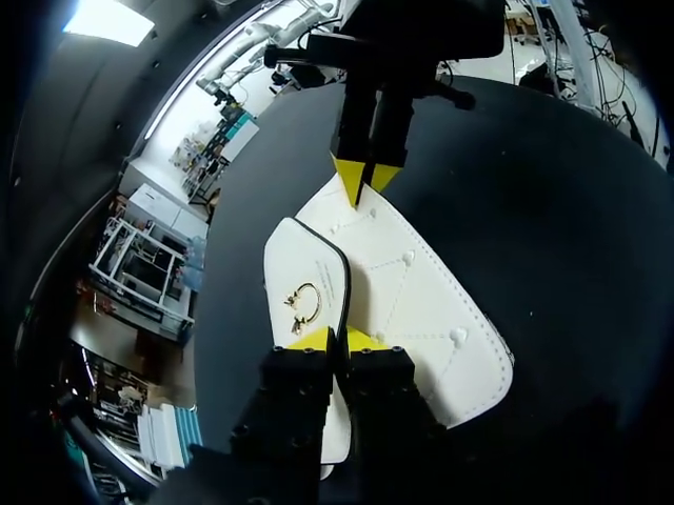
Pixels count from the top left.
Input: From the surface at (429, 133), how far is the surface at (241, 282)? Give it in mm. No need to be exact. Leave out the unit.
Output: 345
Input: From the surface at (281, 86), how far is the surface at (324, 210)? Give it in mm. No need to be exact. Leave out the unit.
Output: 5610
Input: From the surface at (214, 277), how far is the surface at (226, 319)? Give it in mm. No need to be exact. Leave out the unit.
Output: 172
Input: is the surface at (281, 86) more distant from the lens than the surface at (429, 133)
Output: yes
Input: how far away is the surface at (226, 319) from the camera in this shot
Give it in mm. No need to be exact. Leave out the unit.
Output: 320
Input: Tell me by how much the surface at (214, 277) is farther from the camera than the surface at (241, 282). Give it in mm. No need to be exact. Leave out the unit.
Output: 113
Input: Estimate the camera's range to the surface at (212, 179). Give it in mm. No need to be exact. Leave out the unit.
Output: 4704
